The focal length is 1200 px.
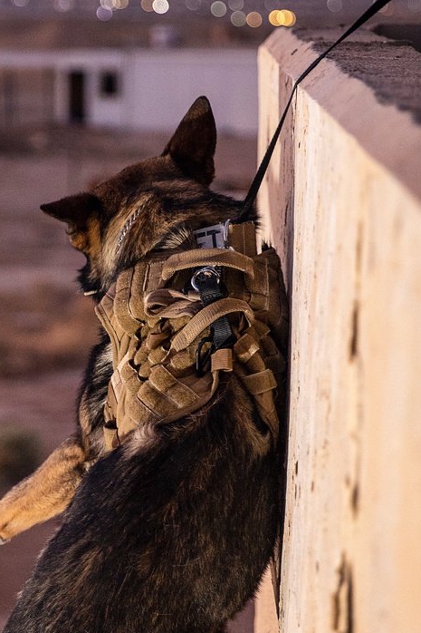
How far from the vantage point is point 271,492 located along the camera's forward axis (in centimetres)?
304

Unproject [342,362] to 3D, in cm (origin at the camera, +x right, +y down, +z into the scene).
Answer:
(20, 7, 182)

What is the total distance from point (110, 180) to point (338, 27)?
107cm

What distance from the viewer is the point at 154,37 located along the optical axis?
65.0 meters

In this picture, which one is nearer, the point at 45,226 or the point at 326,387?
the point at 326,387

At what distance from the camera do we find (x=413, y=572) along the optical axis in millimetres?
1280

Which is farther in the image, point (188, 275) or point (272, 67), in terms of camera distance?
point (272, 67)

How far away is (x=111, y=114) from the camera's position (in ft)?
171

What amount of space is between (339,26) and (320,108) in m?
2.31

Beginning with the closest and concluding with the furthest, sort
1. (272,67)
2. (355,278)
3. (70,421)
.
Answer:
(355,278), (272,67), (70,421)

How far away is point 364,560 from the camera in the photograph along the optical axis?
1.61 metres

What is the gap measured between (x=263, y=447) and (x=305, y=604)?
70cm

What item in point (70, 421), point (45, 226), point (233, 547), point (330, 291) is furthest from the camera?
point (45, 226)

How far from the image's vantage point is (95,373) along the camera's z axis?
3.73 m

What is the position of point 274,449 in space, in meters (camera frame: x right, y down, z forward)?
(0.16, 0.33, 3.03)

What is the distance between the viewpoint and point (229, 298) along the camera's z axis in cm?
289

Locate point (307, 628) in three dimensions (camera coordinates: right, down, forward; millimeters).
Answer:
(184, 593, 2304)

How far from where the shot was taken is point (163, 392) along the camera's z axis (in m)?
3.01

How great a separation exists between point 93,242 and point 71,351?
748 inches

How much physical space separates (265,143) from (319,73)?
182 centimetres

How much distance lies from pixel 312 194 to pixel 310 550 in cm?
68

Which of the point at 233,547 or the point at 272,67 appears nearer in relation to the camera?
the point at 233,547

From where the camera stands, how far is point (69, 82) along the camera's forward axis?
5402cm
